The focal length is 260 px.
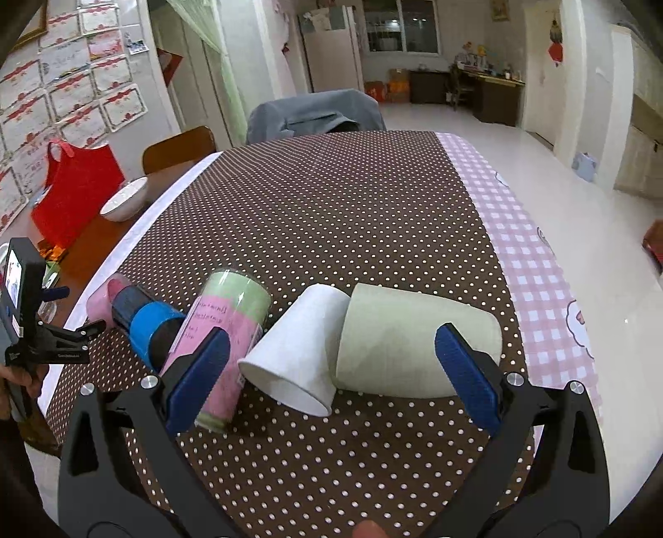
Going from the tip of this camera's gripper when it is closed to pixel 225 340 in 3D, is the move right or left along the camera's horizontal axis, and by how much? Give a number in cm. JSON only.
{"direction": "left", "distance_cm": 4.9}

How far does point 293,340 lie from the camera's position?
0.153m

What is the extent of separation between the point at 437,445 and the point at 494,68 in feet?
16.497

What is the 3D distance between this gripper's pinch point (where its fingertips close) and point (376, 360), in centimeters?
3.5

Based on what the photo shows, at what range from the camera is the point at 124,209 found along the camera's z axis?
18.37 inches

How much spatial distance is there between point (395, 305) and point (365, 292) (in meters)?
0.021

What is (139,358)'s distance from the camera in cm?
21.5

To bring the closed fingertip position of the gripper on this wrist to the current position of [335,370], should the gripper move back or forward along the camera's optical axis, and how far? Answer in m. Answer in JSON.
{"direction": "forward", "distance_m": 0.023}

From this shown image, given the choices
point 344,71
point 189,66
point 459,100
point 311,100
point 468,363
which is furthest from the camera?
point 459,100

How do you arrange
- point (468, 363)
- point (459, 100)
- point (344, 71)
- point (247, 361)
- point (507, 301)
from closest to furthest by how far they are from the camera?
point (468, 363) < point (247, 361) < point (507, 301) < point (344, 71) < point (459, 100)

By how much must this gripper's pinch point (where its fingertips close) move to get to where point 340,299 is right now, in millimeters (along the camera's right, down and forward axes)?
(6, -4, 60)

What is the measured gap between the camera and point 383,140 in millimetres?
539

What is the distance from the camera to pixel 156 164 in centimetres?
85.1

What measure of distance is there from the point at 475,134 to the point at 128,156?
10.745 ft

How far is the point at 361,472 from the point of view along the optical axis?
13.1 centimetres

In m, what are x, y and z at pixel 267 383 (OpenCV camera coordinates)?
(-0.051, 0.101, 0.180)

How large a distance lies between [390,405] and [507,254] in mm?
216

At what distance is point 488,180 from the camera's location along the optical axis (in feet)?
1.221

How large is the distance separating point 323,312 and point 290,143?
54.7cm

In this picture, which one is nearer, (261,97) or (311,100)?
(311,100)

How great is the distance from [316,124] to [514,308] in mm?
813

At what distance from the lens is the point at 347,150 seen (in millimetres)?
512

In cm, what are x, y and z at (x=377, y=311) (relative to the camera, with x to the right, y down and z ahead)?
(2.7, 3.2, 14.7)

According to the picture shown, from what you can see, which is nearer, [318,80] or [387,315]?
[387,315]

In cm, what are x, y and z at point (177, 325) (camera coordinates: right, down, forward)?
(-13.4, 6.0, 18.7)

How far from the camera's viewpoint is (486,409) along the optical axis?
2.37 inches

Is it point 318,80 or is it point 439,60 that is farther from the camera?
point 439,60
